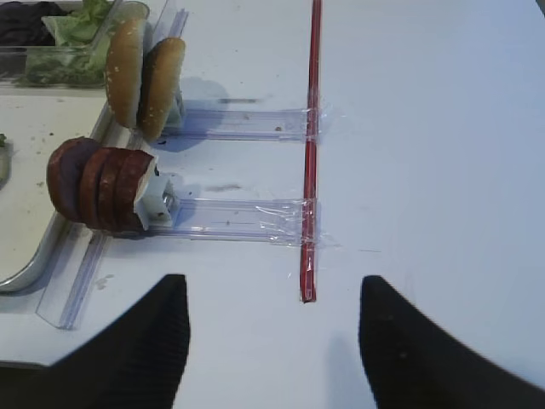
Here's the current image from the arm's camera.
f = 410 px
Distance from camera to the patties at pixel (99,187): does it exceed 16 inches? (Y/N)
N.

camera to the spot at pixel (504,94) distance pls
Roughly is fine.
16 inches.

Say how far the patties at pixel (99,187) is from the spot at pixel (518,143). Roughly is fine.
14 inches.

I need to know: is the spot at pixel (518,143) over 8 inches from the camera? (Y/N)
Y.

